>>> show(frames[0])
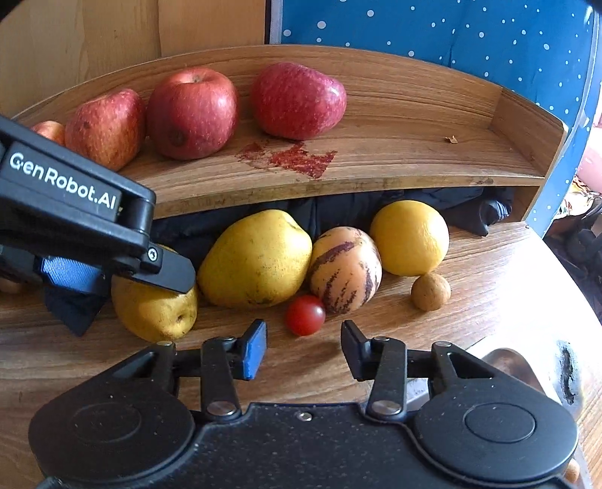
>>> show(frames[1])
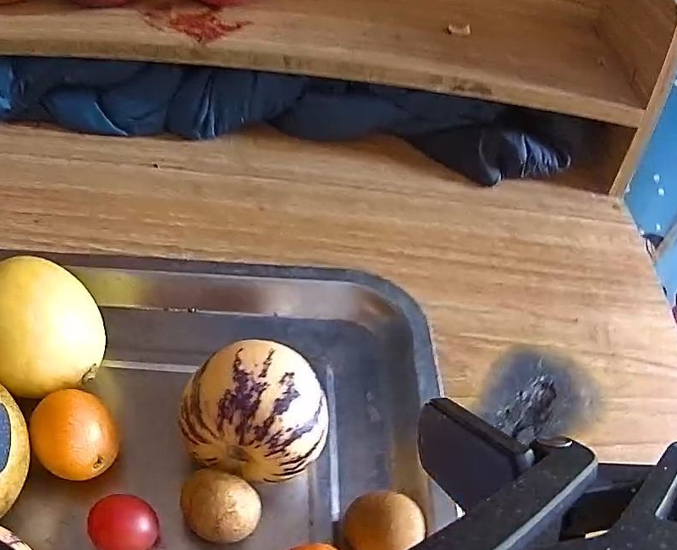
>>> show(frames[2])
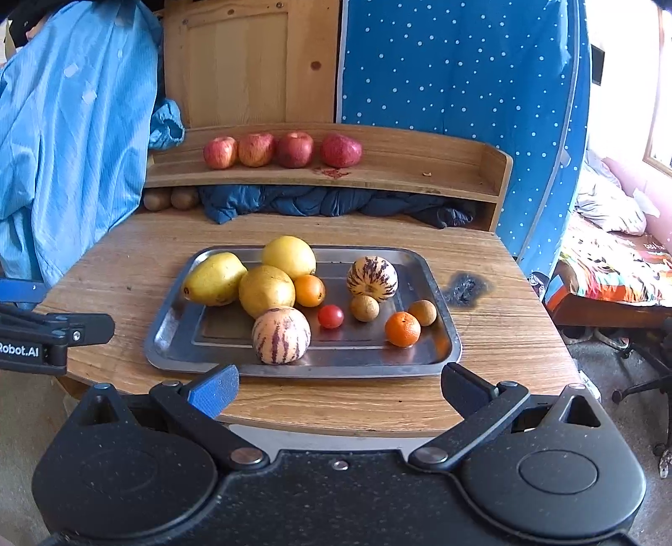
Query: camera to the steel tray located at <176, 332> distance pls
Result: approximately 29.0 cm
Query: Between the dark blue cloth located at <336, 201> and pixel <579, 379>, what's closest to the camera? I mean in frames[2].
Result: pixel <579, 379>
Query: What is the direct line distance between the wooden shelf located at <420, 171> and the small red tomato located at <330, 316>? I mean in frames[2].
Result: approximately 34.6 cm
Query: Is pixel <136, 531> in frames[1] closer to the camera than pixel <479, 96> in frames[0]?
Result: yes
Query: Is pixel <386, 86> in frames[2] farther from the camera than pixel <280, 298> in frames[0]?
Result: yes
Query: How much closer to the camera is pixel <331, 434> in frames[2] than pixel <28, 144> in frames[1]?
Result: 12.6 cm
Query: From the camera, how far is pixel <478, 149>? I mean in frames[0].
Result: approximately 22.6 cm
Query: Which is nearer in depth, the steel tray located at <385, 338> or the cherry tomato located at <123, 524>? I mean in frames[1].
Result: the cherry tomato
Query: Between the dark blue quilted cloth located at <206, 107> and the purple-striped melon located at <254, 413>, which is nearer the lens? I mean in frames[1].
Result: the purple-striped melon
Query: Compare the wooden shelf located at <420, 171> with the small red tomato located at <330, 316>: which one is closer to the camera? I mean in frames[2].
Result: the small red tomato
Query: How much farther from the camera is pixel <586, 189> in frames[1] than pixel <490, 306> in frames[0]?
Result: 21.2 cm
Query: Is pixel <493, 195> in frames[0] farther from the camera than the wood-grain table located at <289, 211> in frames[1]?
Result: no
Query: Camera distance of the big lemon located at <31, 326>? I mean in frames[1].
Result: approximately 21.2 cm
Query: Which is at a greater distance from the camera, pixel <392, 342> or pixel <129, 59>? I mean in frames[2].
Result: pixel <129, 59>
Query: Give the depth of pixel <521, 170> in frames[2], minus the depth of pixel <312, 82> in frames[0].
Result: 33.3 cm
